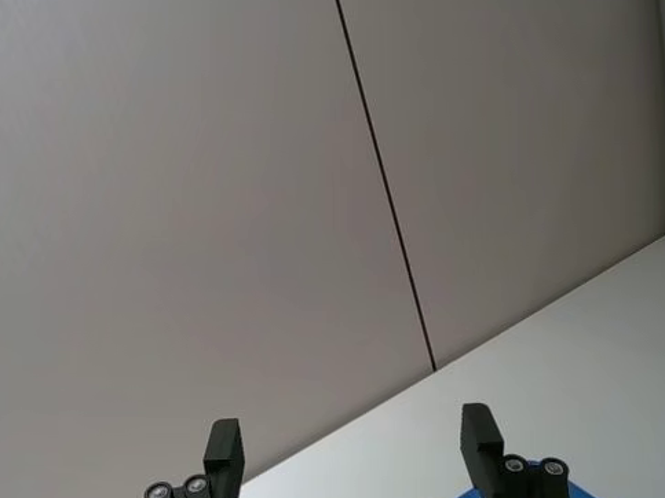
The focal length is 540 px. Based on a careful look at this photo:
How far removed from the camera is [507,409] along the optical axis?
0.520 m

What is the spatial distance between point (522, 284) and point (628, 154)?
0.754 ft

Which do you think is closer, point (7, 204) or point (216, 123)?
point (7, 204)

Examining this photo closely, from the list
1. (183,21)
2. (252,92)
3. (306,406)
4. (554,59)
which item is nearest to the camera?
(183,21)

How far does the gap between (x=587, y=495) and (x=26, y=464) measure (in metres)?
0.401

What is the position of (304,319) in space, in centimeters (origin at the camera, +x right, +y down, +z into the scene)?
(-2.6, 6.7, 51.7)

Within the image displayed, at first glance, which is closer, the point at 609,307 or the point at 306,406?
the point at 306,406

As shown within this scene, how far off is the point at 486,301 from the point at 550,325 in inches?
3.20

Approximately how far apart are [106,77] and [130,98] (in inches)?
0.87

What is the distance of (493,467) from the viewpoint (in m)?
0.151

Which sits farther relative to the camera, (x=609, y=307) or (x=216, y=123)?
(x=609, y=307)

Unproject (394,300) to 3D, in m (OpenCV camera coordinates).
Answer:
(0.064, 0.053, 0.562)

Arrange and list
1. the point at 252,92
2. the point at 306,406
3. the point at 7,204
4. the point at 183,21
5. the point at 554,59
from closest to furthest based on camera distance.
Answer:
the point at 7,204 < the point at 183,21 < the point at 252,92 < the point at 306,406 < the point at 554,59

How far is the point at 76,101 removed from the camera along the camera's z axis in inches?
15.92

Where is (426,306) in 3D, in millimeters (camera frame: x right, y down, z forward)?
(100, 61, 583)

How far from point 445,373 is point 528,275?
0.159 metres

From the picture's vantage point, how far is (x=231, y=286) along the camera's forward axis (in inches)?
18.91

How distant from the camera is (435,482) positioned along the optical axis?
454mm

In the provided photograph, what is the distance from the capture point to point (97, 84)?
409 mm

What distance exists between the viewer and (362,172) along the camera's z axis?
0.525 meters

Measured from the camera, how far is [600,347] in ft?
1.871

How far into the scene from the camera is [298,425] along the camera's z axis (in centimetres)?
52.9

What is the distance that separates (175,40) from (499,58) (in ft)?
1.121
